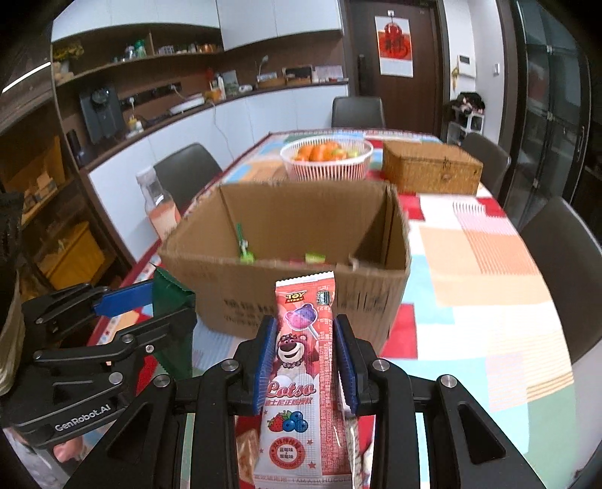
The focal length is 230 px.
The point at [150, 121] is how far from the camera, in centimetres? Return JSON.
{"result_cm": 109.5}
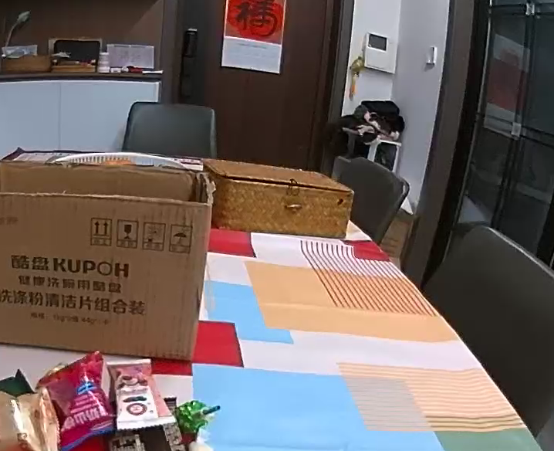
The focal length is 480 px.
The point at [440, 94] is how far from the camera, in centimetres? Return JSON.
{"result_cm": 210.2}
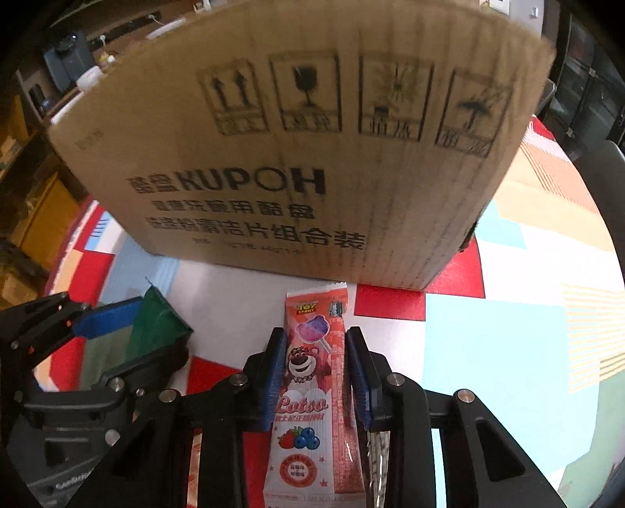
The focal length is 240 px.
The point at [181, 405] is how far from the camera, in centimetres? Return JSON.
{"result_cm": 6.5}
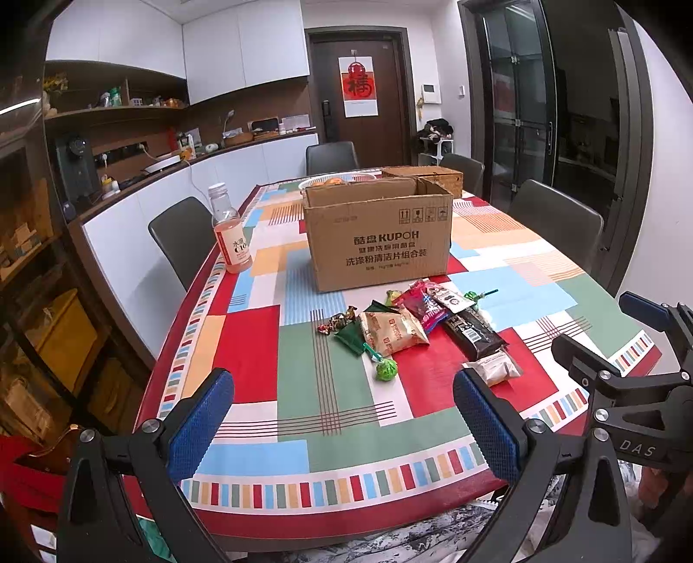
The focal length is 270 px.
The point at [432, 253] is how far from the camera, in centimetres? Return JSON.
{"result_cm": 42.6}
